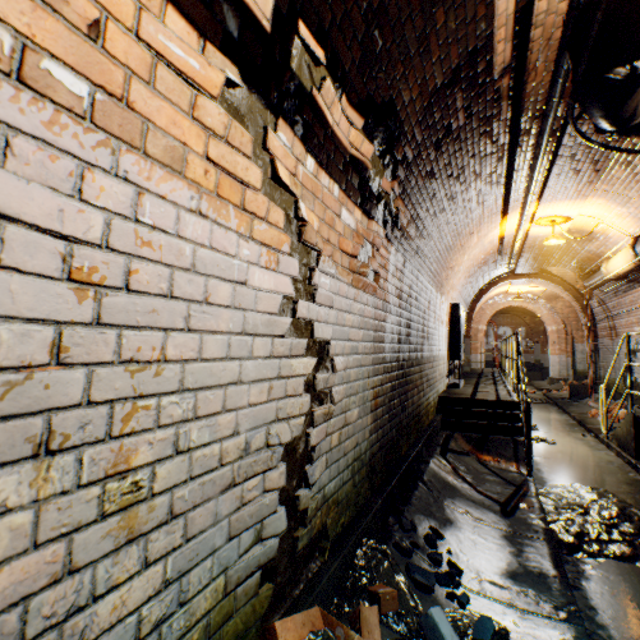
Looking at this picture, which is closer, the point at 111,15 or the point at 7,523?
the point at 7,523

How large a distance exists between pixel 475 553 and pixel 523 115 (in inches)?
184

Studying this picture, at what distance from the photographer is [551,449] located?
7782 mm

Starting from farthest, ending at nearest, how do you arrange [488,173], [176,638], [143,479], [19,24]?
[488,173]
[176,638]
[143,479]
[19,24]

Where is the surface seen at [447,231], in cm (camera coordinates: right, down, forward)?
(204, -141, 628)

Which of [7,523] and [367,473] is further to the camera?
[367,473]

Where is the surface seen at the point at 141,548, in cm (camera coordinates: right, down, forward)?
(-47, 61, 118)

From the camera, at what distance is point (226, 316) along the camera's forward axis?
1484 millimetres

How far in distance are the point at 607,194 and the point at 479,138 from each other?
4203mm

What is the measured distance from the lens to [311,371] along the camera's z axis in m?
2.13

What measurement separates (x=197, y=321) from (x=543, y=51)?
4.27 m

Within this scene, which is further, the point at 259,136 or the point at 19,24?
the point at 259,136

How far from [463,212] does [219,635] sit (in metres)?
6.20

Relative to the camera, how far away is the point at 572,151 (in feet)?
18.0

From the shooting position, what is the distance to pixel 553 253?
1181cm

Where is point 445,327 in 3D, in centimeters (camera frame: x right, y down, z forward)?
(274, 15, 869)

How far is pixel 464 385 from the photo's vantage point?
9.94m

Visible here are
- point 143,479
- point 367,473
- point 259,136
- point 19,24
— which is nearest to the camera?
point 19,24

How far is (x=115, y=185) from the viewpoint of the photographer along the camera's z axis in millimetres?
1036

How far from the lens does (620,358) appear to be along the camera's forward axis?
1148cm

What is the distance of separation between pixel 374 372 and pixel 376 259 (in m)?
0.93

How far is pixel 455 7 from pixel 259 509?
3297 mm

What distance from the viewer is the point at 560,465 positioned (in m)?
6.67
